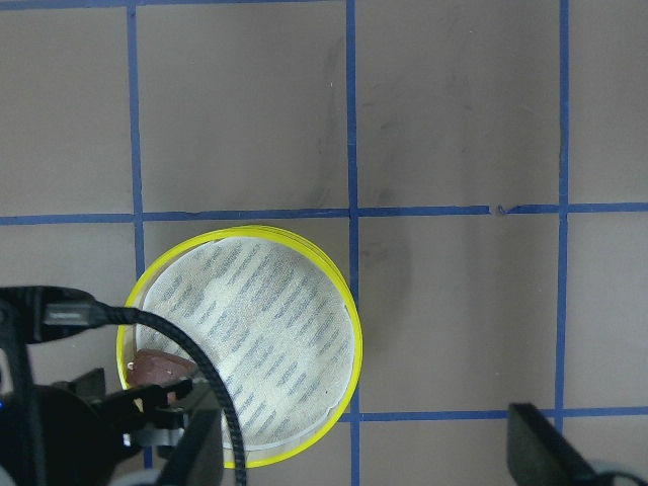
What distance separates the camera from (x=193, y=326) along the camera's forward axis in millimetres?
452

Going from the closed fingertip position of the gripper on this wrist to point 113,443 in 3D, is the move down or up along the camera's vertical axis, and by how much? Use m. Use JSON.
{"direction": "down", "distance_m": 0.059}

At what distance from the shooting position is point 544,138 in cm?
52.4

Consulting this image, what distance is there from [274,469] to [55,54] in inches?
21.11

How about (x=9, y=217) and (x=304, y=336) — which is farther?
(x=9, y=217)

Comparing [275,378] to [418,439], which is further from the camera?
[418,439]

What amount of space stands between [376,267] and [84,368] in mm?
358

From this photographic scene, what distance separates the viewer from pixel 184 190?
528 millimetres

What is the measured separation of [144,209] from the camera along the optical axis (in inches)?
20.85

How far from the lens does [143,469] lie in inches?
21.75

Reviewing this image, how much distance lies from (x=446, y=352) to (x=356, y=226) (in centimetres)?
18.0

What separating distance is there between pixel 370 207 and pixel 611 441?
0.399 meters

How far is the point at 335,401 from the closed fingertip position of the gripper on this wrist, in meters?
0.300

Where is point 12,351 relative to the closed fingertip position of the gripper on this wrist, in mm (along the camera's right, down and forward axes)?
(-190, 3, 103)

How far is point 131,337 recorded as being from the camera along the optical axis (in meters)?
0.432

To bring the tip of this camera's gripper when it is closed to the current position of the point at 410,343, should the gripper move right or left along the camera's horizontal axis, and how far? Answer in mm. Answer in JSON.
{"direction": "right", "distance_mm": 82}

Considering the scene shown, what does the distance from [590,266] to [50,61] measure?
0.651 m

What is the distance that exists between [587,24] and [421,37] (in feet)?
0.606

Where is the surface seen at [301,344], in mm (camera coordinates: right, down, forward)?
(-28, 102, 453)

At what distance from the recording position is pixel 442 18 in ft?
1.689

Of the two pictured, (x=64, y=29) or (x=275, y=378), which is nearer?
(x=275, y=378)

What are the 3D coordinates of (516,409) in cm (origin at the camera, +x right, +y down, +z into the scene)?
(5.6, 5.1, 13.9)

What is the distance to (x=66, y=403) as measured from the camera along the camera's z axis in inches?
9.63

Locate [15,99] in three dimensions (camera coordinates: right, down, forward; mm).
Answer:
(-352, -157, 521)

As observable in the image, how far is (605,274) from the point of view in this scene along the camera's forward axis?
0.534 m
